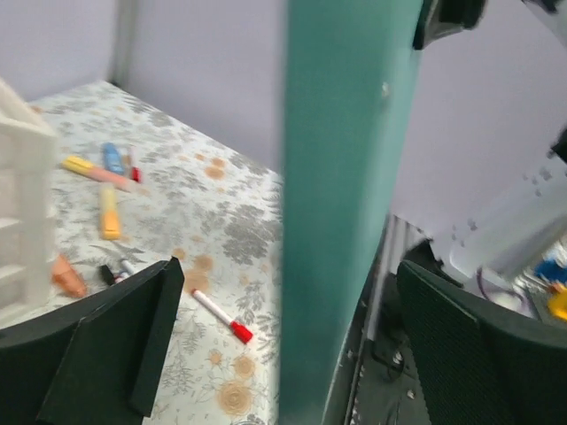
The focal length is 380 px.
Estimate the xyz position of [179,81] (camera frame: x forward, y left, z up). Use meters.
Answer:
(0.893, 0.242, 0.306)

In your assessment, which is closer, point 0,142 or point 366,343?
point 0,142

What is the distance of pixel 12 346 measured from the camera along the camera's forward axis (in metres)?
0.063

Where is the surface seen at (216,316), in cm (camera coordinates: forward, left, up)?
(51.9, 9.1, -14.2)

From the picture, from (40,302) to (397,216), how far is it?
2.365 feet

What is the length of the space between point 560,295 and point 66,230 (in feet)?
3.127

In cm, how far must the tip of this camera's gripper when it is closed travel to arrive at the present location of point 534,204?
42.6

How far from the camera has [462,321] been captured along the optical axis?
87 mm

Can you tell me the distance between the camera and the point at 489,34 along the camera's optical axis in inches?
26.06

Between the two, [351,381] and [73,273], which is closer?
[73,273]

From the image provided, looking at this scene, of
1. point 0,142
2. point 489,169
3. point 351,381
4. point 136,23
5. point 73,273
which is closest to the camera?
point 0,142

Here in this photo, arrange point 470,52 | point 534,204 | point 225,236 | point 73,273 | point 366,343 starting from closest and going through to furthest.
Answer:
point 534,204
point 73,273
point 366,343
point 225,236
point 470,52

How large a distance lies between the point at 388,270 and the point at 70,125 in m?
0.660

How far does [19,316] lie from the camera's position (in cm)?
42.9

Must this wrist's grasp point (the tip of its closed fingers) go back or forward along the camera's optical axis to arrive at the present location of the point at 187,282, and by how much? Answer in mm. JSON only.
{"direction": "forward", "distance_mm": 394}

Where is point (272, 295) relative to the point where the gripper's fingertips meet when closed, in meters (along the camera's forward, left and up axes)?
(0.433, 0.018, -0.106)

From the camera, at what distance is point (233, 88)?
0.862 m

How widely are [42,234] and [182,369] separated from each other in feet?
0.704

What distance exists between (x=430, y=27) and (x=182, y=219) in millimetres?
506

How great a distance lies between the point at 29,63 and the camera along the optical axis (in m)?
0.695

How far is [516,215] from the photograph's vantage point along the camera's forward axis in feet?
1.522

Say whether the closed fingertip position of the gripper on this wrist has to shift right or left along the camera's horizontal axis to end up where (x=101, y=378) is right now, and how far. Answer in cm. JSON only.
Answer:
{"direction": "left", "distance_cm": 4.2}

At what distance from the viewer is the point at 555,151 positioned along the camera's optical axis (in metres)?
0.448

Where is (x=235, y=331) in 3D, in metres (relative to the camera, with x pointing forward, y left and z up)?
(0.505, 0.064, -0.158)

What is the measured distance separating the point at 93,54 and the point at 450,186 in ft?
2.717

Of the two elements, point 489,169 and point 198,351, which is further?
point 489,169

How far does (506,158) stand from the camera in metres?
0.758
